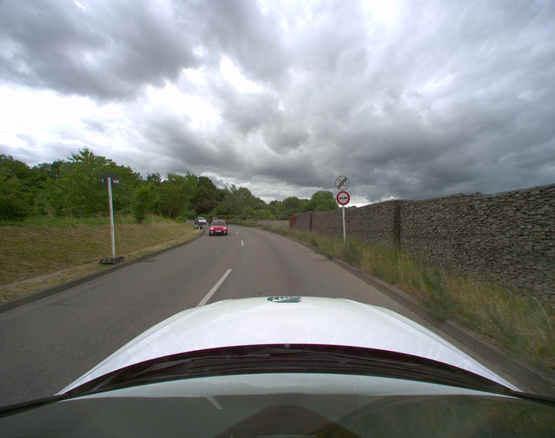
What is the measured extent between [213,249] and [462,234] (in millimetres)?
10024

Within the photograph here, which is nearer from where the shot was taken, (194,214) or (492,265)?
(492,265)

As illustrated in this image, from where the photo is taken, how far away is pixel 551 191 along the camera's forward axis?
2.95 meters

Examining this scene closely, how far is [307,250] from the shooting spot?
32.8 ft

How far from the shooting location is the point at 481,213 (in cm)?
396

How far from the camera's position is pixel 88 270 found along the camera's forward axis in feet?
20.1

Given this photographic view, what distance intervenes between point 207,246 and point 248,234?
7935 millimetres

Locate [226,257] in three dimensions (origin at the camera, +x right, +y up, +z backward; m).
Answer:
(-2.33, -1.66, -8.83)

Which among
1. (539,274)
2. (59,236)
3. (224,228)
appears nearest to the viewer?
(539,274)

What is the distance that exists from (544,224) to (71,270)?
10.5 meters

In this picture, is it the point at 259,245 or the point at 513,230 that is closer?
the point at 513,230

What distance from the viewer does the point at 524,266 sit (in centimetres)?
322

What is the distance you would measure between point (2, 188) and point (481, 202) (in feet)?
48.3

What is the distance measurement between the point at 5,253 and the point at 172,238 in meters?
9.58

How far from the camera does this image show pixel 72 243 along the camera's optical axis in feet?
26.2

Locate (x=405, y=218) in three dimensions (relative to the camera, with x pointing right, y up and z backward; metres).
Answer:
(3.79, -0.01, -6.34)

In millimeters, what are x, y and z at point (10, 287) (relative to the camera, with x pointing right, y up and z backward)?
(-6084, -1550, -4660)

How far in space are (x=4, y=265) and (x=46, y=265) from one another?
2.74ft

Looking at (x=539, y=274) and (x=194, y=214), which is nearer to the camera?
(x=539, y=274)

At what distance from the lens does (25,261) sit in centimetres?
597

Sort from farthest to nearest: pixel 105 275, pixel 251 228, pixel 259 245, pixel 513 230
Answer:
pixel 251 228, pixel 259 245, pixel 105 275, pixel 513 230

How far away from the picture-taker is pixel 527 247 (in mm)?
3183

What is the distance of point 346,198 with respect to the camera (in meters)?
8.58
